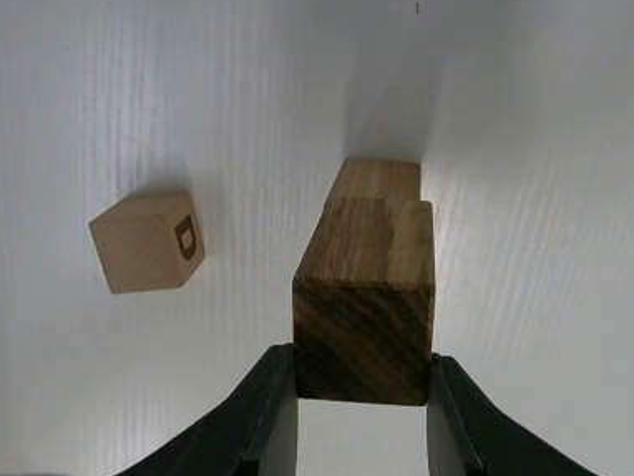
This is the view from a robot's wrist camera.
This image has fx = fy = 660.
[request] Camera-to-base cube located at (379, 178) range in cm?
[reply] Maybe 22.4 centimeters.
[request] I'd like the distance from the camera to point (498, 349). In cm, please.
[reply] Somewhere near 27.5 centimeters.
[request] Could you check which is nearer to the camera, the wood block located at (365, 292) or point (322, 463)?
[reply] Point (322, 463), it seems.
